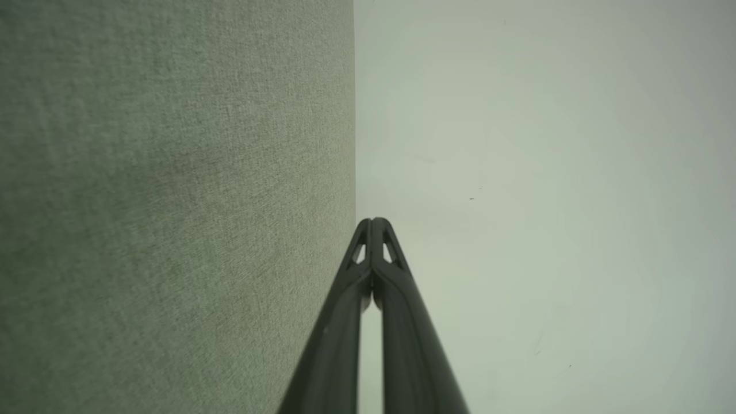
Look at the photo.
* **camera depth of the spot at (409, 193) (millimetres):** 330
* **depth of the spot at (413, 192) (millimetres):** 330
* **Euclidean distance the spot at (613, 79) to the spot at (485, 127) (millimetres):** 136
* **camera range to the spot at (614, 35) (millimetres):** 274
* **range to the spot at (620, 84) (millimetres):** 278
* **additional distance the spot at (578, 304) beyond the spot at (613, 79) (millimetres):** 63
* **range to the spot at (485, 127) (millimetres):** 304
